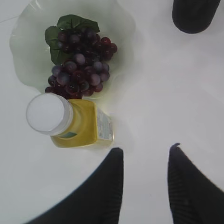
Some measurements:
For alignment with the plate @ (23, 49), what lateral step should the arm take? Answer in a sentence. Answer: The side-to-side move that centers the gripper on the plate @ (23, 49) is 21.2cm left.
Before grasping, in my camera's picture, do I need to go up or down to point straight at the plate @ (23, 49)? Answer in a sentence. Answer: For the fingers to point right at the plate @ (23, 49), the wrist-cam view says move up.
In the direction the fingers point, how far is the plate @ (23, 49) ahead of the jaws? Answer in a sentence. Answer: The approach-axis offset between the TCP and the plate @ (23, 49) is 31.7cm.
